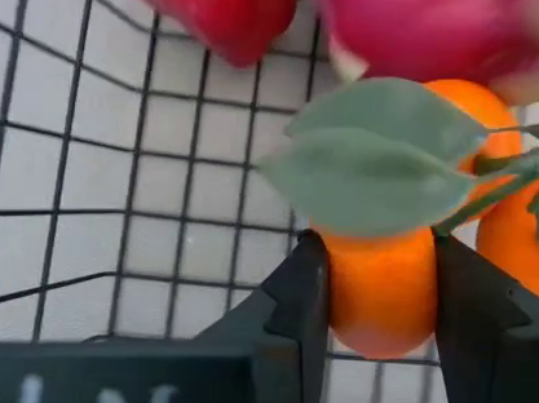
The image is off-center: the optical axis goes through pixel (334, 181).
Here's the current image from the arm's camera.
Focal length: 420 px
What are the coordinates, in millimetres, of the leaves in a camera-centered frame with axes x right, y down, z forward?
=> (9, -4, 92)
